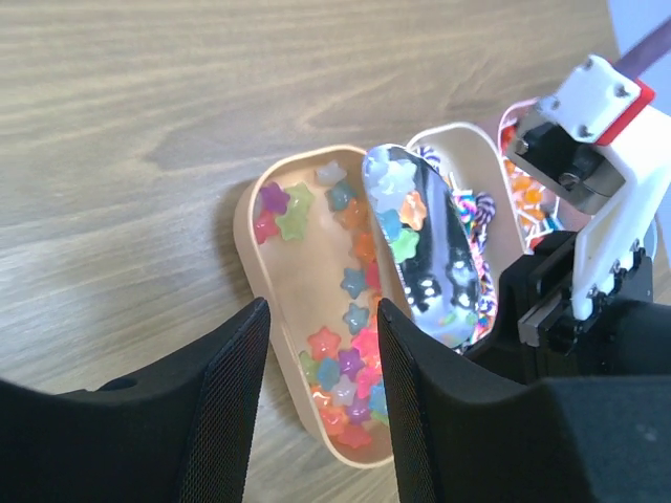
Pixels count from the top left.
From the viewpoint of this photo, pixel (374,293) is 286 mm away.
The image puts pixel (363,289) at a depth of 283 mm.
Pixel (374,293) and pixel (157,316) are 139 mm apart.
